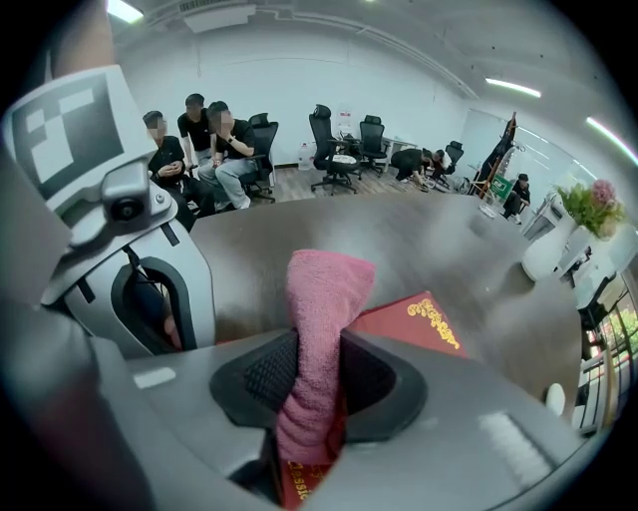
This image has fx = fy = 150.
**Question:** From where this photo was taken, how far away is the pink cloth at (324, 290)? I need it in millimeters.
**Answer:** 106 mm

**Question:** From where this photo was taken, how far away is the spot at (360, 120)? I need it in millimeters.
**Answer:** 2295 mm

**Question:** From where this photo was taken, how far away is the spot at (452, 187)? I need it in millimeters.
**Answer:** 2643 mm

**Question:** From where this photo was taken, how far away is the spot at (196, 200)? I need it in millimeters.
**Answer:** 1122 mm

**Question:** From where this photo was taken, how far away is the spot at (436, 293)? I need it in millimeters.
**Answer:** 186 mm

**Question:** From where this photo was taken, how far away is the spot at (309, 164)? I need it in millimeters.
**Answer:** 2688 mm

